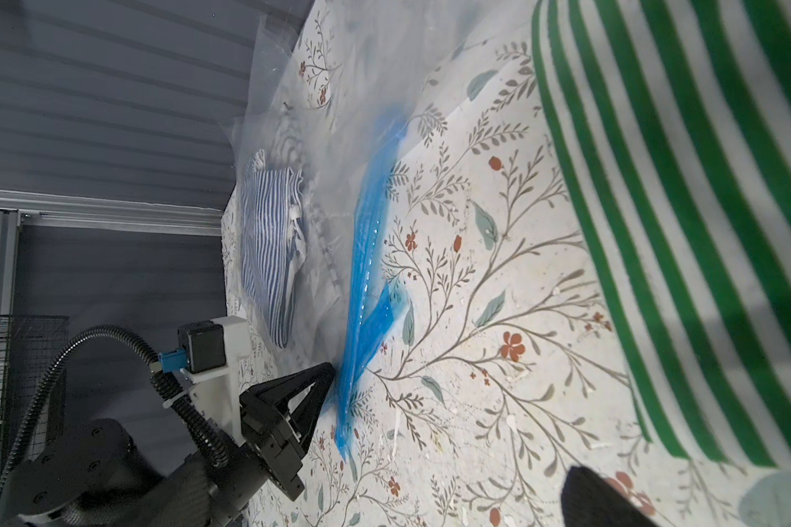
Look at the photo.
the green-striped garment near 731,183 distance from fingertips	11 centimetres
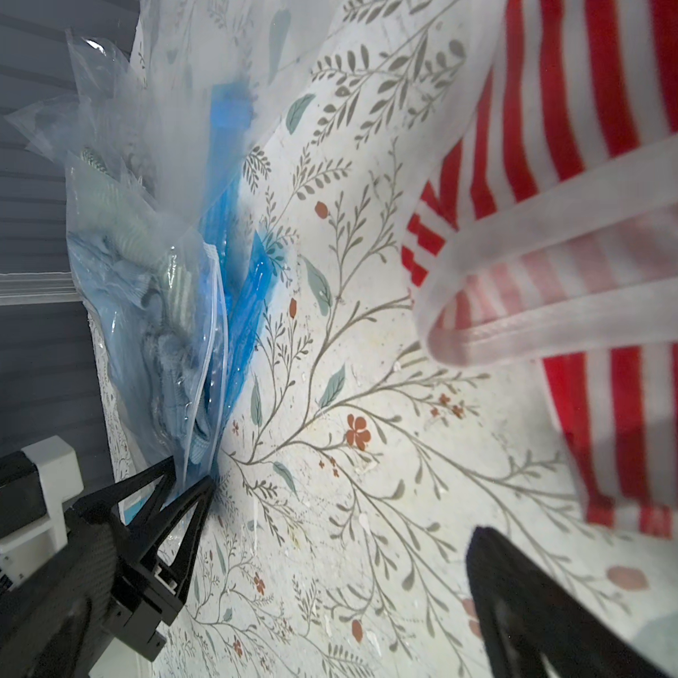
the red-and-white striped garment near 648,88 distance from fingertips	12 centimetres
